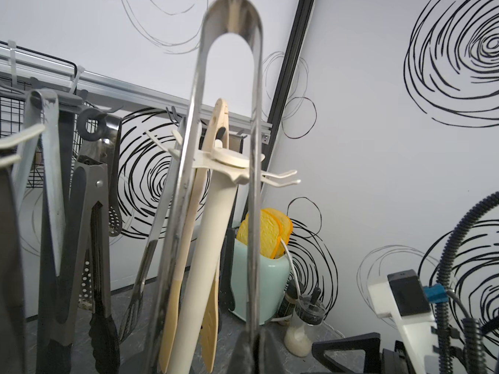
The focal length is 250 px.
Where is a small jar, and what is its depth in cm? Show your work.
Position in the image: (309, 314)
Edges: (294, 354), (313, 302)
Size in pixels = sqrt((313 - 294)^2 + (354 - 302)^2) = 55 px
Physical size ≈ 12.0 cm
Distance = focal length * physical size / size in pixels = 250 * 12.0 / 55 = 54.5 cm
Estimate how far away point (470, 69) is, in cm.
48.8
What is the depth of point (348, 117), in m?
0.649
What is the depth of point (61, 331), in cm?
20.3
